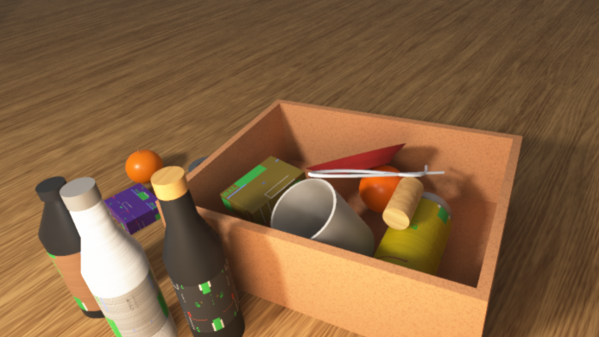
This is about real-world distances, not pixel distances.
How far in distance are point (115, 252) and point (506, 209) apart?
1.350 ft

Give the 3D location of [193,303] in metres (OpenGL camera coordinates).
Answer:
(-0.109, -0.140, -0.467)

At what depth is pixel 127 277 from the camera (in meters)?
0.448

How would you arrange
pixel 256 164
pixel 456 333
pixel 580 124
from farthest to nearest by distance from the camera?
pixel 580 124
pixel 256 164
pixel 456 333

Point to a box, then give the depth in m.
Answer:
(134, 208), 0.719 m

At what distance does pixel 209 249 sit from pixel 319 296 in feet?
0.476

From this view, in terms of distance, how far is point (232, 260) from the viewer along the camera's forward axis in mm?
556

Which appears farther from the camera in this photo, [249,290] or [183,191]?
[249,290]

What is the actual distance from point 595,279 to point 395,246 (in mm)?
259

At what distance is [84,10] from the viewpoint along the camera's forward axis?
2022mm

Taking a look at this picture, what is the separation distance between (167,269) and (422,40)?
107.5 centimetres

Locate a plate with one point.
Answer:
(360, 160)

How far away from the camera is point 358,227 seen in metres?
0.538

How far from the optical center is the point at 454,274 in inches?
22.08

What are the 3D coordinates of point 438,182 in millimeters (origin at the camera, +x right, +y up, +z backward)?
(221, -22, -691)

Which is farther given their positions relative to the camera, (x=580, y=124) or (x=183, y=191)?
(x=580, y=124)

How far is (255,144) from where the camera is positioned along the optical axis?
0.720 m

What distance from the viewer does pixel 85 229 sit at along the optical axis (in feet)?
1.379

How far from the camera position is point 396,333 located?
477 millimetres

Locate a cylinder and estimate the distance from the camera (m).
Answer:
[403,202], 0.526 m
